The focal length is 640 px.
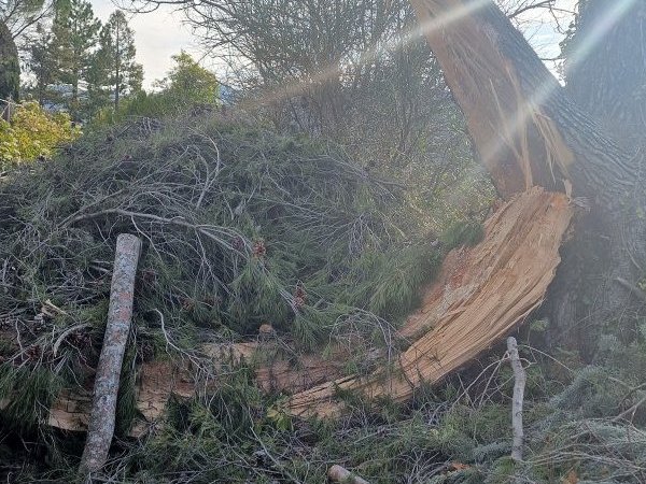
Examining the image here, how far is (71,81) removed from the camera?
78.3 ft

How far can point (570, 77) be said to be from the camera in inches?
158

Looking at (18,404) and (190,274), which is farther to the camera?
(190,274)

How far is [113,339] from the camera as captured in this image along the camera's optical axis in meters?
3.22

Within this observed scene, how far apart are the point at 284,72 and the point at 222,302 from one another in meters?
4.24

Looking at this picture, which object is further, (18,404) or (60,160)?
(60,160)

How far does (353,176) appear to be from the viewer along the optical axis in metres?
5.08

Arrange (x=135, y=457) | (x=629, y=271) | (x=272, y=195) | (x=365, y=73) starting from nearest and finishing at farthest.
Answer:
(x=135, y=457) → (x=629, y=271) → (x=272, y=195) → (x=365, y=73)

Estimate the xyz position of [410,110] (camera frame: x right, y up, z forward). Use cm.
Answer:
(102, 154, 746)

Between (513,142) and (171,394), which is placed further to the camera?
(513,142)

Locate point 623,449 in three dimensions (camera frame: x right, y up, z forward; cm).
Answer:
(101, -70, 217)

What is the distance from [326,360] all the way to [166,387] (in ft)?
2.86

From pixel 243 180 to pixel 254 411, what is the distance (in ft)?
6.74

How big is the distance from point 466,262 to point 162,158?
2431mm

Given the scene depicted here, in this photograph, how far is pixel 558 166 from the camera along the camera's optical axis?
142 inches

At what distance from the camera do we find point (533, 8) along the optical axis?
7741mm

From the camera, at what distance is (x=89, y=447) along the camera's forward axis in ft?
9.72

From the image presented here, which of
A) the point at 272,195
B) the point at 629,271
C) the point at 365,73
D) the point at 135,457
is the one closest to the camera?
the point at 135,457

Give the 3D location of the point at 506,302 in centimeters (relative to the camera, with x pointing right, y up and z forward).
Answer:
(98, -32, 341)

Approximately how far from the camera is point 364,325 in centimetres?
359

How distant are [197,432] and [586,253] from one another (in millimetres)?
2291

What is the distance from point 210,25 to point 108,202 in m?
4.11

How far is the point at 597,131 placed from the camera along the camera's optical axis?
362 centimetres
